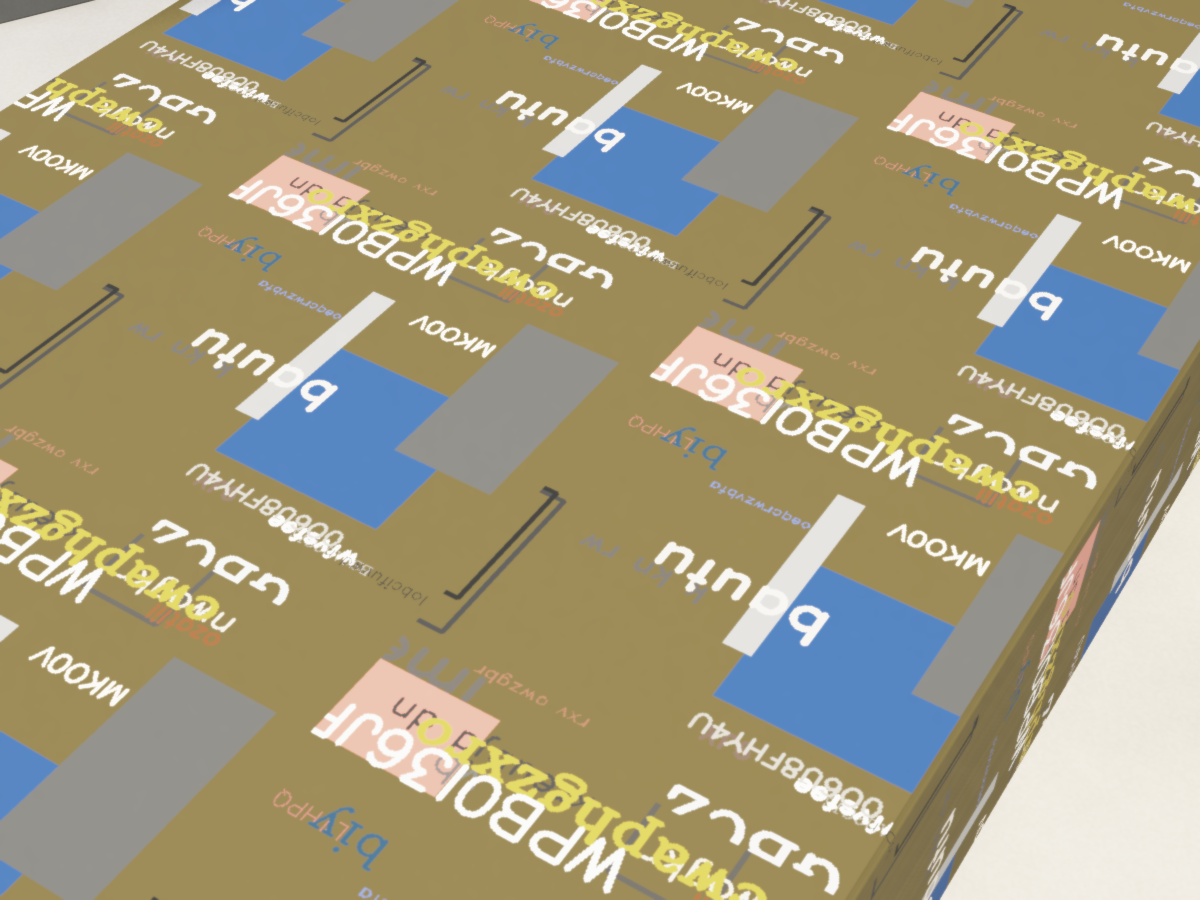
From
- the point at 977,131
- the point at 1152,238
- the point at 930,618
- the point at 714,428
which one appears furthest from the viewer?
the point at 977,131

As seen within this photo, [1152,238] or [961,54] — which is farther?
[961,54]

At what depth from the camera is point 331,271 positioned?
287mm

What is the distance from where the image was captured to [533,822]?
216 mm

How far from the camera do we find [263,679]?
229 mm

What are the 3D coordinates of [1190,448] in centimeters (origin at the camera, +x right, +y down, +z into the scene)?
(9.8, 0.0, 32.0)

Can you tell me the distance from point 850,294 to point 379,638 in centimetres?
9.5

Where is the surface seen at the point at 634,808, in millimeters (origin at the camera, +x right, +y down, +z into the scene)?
(4, 40, 217)

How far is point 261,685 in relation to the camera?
0.229 metres

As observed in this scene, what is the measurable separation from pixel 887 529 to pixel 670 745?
0.047m

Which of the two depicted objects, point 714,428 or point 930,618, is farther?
point 714,428

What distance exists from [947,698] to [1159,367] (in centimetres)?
7.4

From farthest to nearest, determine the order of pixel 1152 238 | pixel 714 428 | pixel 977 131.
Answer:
pixel 977 131
pixel 1152 238
pixel 714 428

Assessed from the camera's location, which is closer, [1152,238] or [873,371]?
[873,371]

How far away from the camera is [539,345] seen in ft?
0.907

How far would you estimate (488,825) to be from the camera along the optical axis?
0.215 metres

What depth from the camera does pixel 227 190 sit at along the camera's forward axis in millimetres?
302

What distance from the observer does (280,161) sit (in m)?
0.308

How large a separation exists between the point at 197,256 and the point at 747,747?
119 mm

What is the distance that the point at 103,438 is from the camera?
0.259 meters

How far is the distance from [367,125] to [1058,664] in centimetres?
13.9

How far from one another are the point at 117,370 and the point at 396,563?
0.180 feet

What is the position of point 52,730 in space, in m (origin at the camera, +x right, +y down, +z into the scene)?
(-0.063, 0.032, 0.223)
